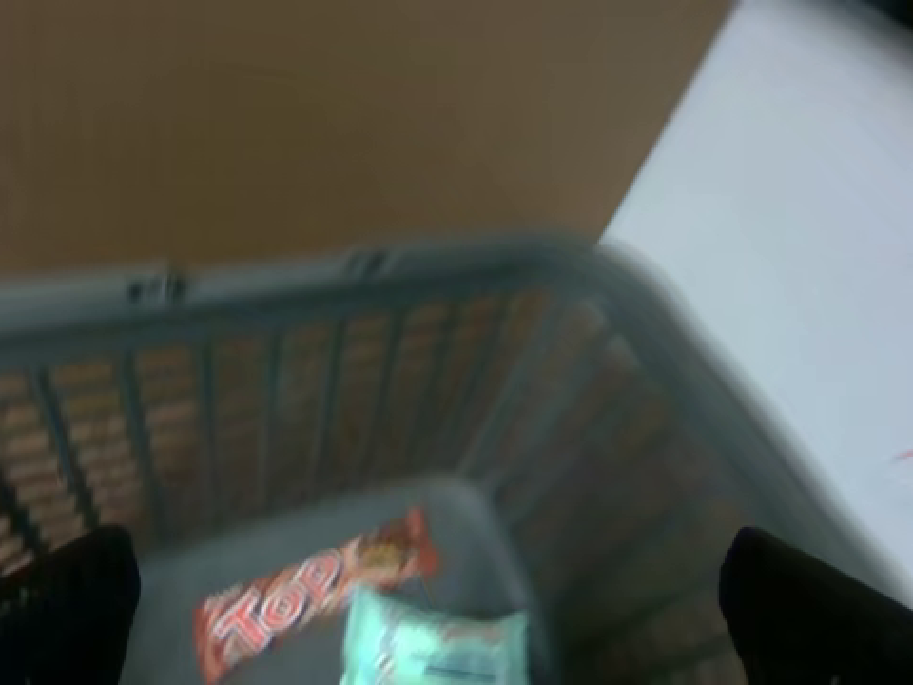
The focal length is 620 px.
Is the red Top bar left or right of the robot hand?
left
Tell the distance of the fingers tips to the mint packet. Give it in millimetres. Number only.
366
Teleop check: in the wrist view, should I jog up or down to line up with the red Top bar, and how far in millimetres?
down 274
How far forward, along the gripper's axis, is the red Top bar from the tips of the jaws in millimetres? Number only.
241
